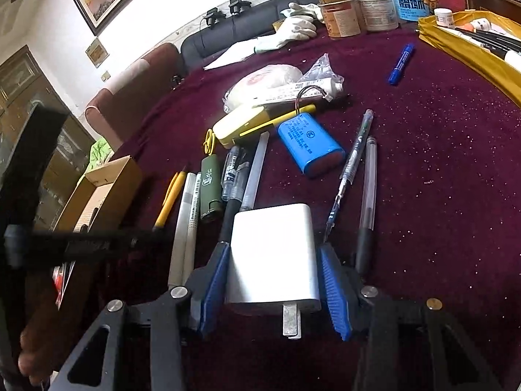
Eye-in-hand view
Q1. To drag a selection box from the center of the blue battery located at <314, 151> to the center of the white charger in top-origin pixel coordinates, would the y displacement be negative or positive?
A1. Positive.

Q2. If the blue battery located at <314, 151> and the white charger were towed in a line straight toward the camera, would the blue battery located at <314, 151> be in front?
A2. No.

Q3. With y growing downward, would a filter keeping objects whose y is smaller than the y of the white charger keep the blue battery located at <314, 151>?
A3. Yes.

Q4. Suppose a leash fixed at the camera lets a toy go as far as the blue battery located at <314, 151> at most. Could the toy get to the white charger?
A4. Yes.

